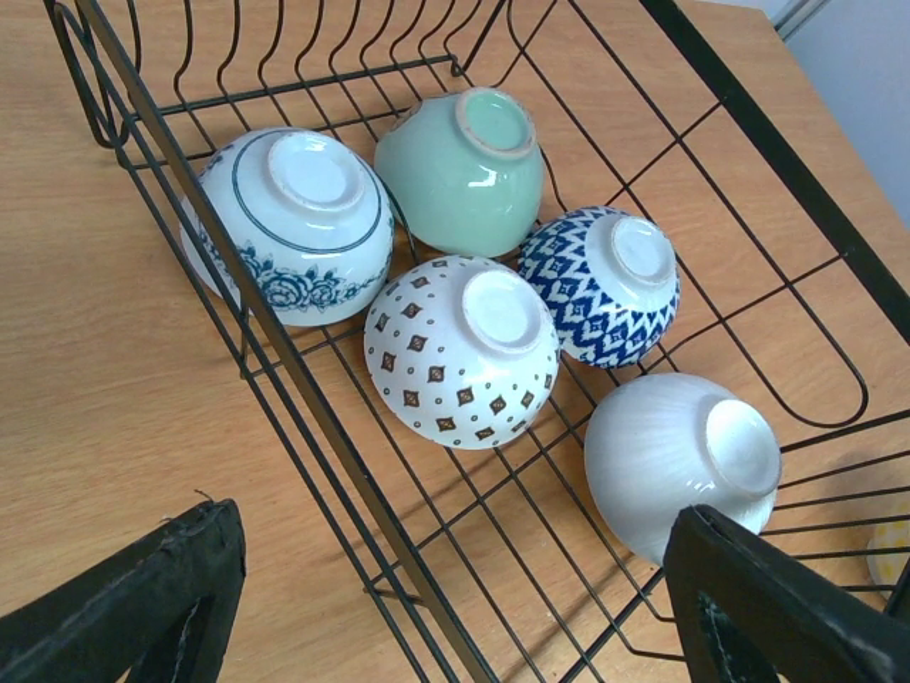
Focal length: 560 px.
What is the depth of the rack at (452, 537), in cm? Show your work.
Physical span: about 32.8 cm
Edge pixels: (269, 420), (768, 121)
Apparent span = sqrt((768 - 269)^2 + (420 - 121)^2) = 582 px
Depth = focal length * physical span / apparent span = 560 * 32.8 / 582 = 31.6 cm
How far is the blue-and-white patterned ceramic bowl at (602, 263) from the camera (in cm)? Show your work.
Physical span: about 10.2 cm
Edge pixels: (569, 213), (647, 350)
Apparent span = sqrt((647 - 569)^2 + (350 - 213)^2) = 158 px
Depth = focal length * physical span / apparent span = 560 * 10.2 / 158 = 36.2 cm
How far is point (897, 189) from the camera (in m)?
0.708
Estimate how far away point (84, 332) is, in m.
0.279
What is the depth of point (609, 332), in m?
0.342
